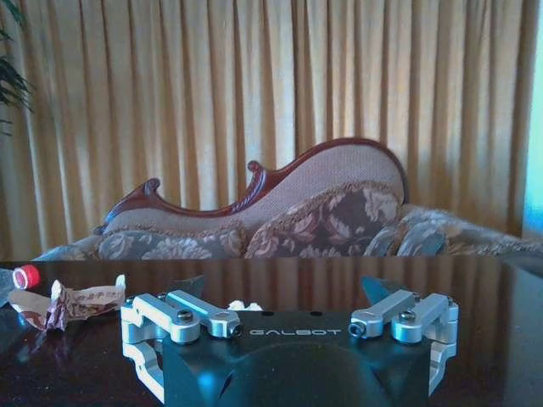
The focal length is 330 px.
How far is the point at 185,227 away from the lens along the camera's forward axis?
1.73 metres

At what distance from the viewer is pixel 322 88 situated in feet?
7.34

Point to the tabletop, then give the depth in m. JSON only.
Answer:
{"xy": [493, 338], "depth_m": 0.343}

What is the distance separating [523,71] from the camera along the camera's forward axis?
2.14 meters

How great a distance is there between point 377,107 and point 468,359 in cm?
218.2

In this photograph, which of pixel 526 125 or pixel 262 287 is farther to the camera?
pixel 526 125

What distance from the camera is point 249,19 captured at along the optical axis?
7.122 ft

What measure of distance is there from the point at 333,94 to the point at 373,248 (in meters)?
1.38

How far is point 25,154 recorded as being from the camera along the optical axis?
2.35m

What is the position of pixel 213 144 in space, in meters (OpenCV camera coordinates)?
(-0.375, -0.419, 2.285)

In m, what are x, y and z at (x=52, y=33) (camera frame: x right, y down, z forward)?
(-1.458, -1.164, 2.224)

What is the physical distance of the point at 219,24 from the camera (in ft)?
7.16

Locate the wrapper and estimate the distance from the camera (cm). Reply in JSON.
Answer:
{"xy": [71, 300], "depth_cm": 40.5}

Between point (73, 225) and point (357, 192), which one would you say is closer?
point (357, 192)

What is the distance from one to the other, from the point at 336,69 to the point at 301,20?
39.2cm

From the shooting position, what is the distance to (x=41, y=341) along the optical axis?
14.23 inches

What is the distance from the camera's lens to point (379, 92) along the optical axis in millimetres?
2242

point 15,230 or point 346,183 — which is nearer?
point 346,183

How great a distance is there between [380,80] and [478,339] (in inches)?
86.52
